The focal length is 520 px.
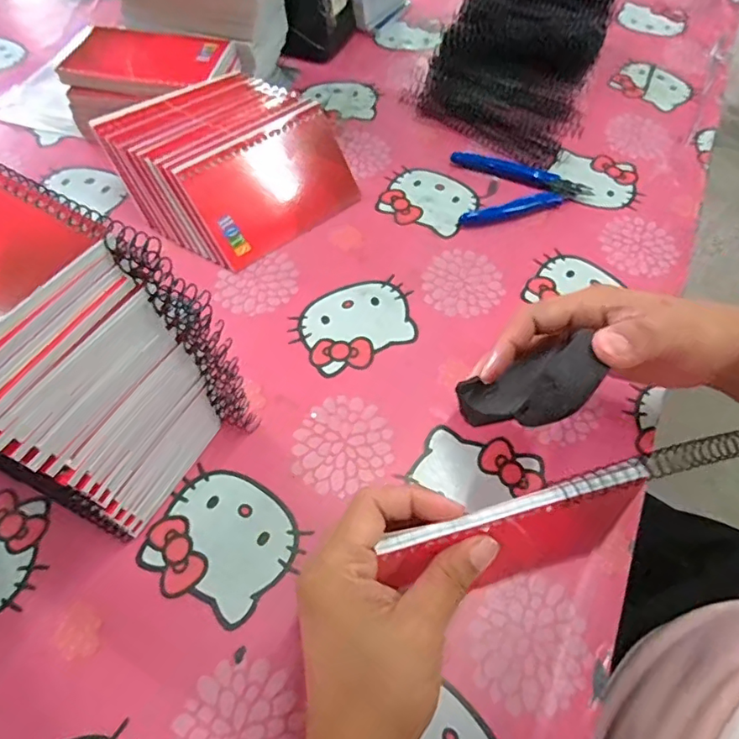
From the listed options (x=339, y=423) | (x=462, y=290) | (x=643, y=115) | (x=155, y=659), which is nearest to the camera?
(x=155, y=659)

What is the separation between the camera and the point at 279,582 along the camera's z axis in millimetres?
292

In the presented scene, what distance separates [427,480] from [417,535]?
101mm

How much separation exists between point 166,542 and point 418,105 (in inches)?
17.84

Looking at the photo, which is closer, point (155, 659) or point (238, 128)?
point (155, 659)

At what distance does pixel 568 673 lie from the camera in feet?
0.885

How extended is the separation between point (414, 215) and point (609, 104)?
0.259 metres

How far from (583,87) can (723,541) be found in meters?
0.447

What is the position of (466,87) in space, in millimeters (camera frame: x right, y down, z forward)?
(96, -280, 521)

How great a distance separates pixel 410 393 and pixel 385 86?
1.210 ft

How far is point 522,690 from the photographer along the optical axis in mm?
266

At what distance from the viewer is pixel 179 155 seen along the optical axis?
39.2cm

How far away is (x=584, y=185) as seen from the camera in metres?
0.463

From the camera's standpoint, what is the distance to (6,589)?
287mm

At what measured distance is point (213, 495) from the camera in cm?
31.6

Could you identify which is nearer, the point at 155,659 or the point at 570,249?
the point at 155,659

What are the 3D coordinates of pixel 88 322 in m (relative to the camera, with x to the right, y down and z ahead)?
(-0.114, -0.019, 0.214)

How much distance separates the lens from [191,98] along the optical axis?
423 millimetres

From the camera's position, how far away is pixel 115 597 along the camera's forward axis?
28.4 centimetres

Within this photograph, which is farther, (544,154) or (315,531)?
(544,154)

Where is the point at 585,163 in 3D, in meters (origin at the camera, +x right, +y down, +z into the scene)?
(0.200, -0.191, 0.484)

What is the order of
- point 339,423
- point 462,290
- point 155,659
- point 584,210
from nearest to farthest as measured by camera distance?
1. point 155,659
2. point 339,423
3. point 462,290
4. point 584,210

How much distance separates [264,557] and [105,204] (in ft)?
1.112
